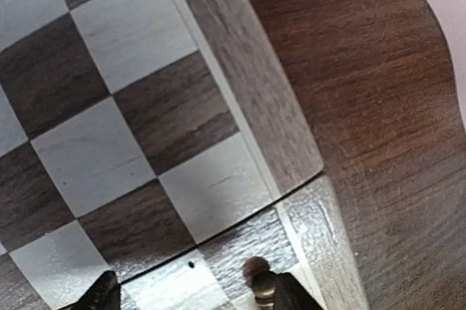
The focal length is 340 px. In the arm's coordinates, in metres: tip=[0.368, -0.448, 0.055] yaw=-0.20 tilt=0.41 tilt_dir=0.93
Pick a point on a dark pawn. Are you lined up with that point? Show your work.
Dark pawn: at (259, 277)
Going straight down, the gripper lands at: (189, 263)
Offset right in the image ≈ 0.027 m
Offset up in the image ≈ -0.009 m
Image right, in the arm's axes = (cos(yaw), sin(yaw)) = (cos(-0.20), sin(-0.20)) = (0.980, -0.199)
Image up, in the arm's axes = (-sin(yaw), cos(yaw)) = (0.199, 0.980)
Move = offset right × image right + offset up × image up = 0.027 × (0.980, -0.199) + (-0.009) × (0.199, 0.980) = (0.025, -0.014) m
Target = tip + move = (0.368, -0.448) + (0.025, -0.014) = (0.393, -0.462) m
Length of the move = √(0.025² + (-0.014)²) = 0.029 m
Lined up (within 0.02 m)? 0.029 ≥ 0.02, so no
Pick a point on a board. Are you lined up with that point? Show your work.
Board: at (66, 96)
Going straight down, the gripper lands at: (189, 263)
Offset right in the image ≈ -0.039 m
Offset up in the image ≈ 0.058 m
Image right, in the arm's axes = (cos(yaw), sin(yaw)) = (cos(-0.20), sin(-0.20)) = (0.980, -0.199)
Image up, in the arm's axes = (-sin(yaw), cos(yaw)) = (0.199, 0.980)
Move = offset right × image right + offset up × image up = -0.039 × (0.980, -0.199) + 0.058 × (0.199, 0.980) = (-0.027, 0.065) m
Target = tip + move = (0.368, -0.448) + (-0.027, 0.065) = (0.341, -0.383) m
Length of the move = √((-0.027)² + 0.065²) = 0.070 m
Lined up (within 0.02 m)? 0.070 ≥ 0.02, so no
